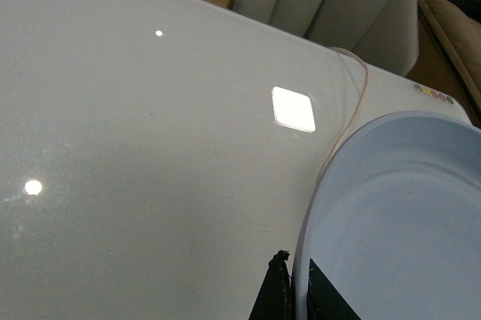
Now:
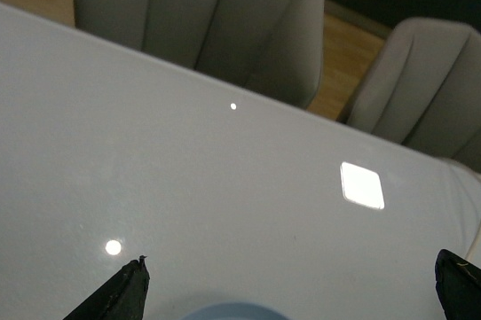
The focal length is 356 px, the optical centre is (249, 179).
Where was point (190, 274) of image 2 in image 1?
[18, 147]
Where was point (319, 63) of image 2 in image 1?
out of view
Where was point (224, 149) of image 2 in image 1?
[71, 23]
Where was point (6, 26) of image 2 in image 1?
out of view
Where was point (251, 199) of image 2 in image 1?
[103, 74]
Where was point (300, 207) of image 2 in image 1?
[163, 85]
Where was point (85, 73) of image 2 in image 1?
out of view
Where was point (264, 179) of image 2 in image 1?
[122, 56]
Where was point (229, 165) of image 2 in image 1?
[77, 39]
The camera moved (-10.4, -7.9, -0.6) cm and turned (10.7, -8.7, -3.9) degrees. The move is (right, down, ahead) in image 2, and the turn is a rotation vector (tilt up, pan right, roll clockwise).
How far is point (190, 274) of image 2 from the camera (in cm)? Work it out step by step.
In image 1: (18, 147)
Lens distortion: small
With the camera's turn undone = (18, 147) rotated by (-10.7, 8.7, 3.9) degrees = (89, 201)
Disparity in x = 89 - 190 = -101 px
Pixels from centre = 89 - 249 = -160 px
Depth = (focal length * move right - pixels from centre * move ahead) / disparity = (356 * (-10.4) - (-160) * (-0.6)) / (-101) = (-3702.4 - 96) / (-101) = -3798.4 / (-101) = 37.6 cm
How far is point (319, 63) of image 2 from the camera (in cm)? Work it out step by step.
In image 1: out of view, so can't triangulate
Depth by eye ≈ 69.4 cm
